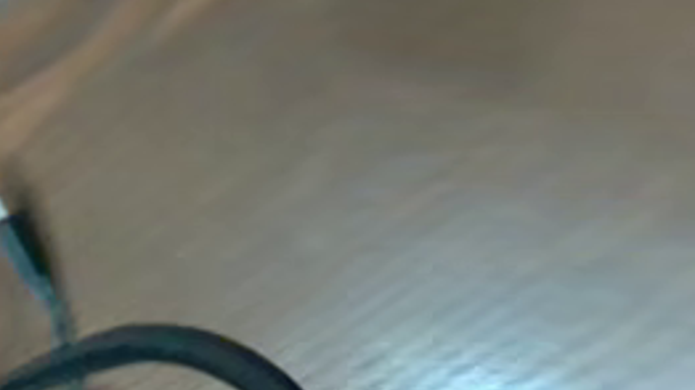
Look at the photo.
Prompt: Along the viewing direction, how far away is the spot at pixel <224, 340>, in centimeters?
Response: Maybe 25.2 centimeters.

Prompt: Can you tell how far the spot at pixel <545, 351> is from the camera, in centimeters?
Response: The depth is 23.3 centimeters.

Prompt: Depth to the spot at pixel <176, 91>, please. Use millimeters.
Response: Estimated at 243 millimeters.

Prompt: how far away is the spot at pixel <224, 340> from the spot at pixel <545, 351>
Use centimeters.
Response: My estimate is 9.2 centimeters.

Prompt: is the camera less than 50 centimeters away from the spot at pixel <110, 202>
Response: yes

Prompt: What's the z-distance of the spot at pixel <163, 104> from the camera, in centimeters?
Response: Its depth is about 24.4 centimeters.

